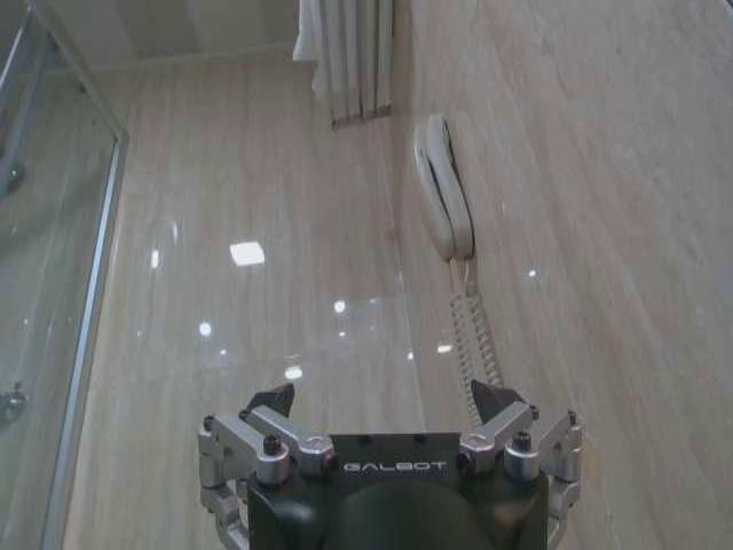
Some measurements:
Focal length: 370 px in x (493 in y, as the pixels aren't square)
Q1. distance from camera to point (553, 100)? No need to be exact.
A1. 0.33 meters.

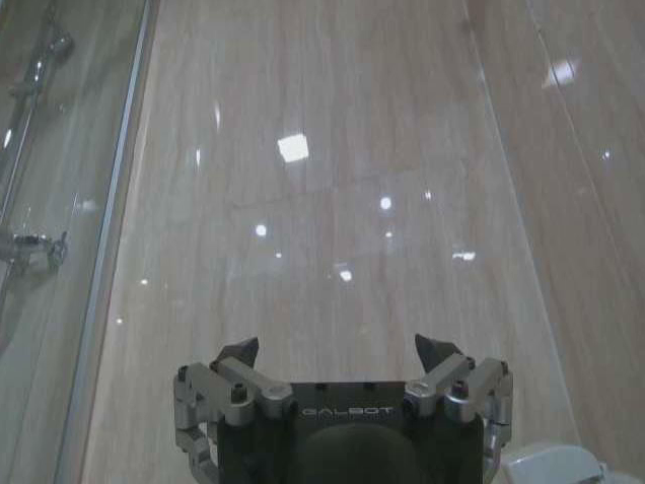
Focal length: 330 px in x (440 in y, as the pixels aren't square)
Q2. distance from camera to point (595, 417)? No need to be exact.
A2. 0.49 meters.

